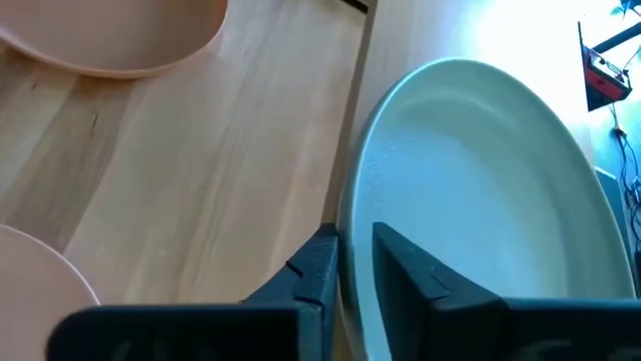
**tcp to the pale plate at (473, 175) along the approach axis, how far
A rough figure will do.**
0.06m.

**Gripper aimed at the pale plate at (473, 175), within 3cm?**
No.

